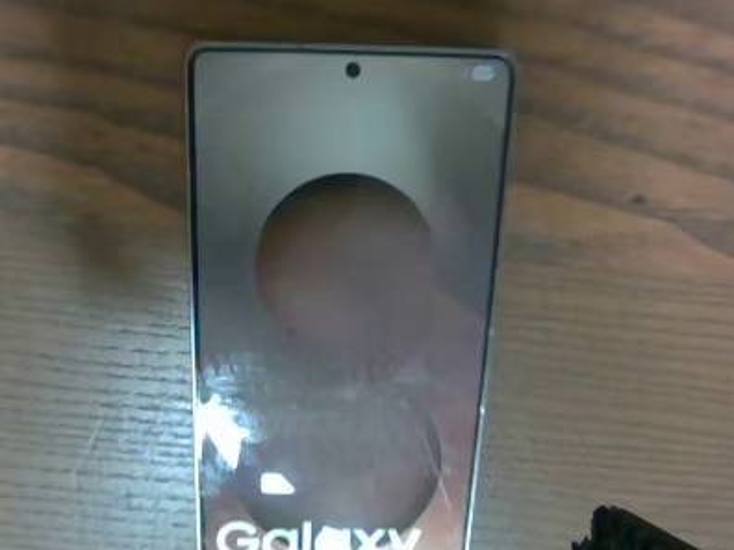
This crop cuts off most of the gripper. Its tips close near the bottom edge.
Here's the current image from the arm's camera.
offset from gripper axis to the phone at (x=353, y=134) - right 1.3cm, up 5.1cm
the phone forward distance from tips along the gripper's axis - 7.7cm
